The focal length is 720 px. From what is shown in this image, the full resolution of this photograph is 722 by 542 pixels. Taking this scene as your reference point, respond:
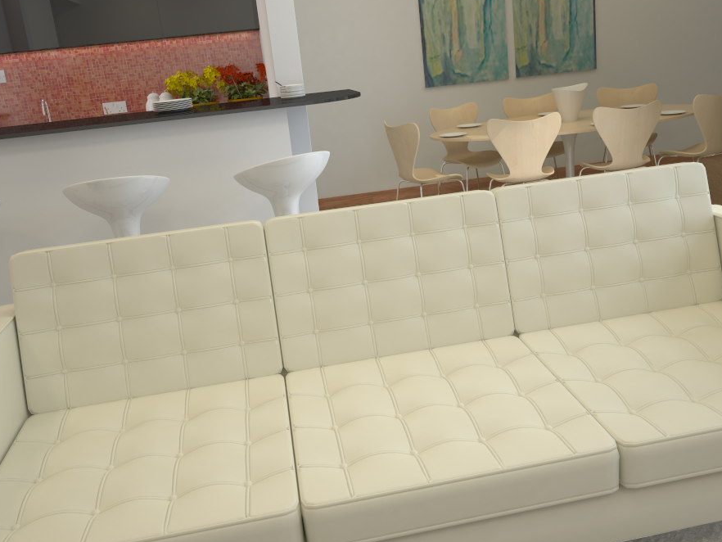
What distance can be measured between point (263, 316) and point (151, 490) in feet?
2.26

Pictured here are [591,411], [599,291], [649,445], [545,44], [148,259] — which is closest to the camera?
[649,445]

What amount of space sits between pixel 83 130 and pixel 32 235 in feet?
1.91

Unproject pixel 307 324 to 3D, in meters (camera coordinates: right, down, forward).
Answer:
(-0.17, 0.17, 2.37)

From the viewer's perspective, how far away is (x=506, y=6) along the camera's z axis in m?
6.70

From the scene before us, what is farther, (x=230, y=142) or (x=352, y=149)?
(x=352, y=149)

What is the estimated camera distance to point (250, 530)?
1.66 meters

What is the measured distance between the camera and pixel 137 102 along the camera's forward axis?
645 cm

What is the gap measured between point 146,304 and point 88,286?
18 cm

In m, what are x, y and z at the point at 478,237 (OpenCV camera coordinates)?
(0.40, -0.11, 2.43)

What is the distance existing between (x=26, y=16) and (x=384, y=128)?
316 cm

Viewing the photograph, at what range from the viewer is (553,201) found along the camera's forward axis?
96.8 inches

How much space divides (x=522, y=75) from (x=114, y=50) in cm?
376

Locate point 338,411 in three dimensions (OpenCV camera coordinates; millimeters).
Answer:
(-64, 400, 2090)

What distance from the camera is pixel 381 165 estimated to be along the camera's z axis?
22.8 ft

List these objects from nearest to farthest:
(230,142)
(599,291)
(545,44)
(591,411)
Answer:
(591,411), (599,291), (230,142), (545,44)

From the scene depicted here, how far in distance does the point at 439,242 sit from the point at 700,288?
0.95 m

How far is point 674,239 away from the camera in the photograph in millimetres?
2514

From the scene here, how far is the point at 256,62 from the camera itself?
651 centimetres

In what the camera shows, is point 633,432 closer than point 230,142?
Yes

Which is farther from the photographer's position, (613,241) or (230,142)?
(230,142)

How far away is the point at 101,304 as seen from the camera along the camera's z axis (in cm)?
229

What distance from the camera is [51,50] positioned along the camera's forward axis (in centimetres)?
623
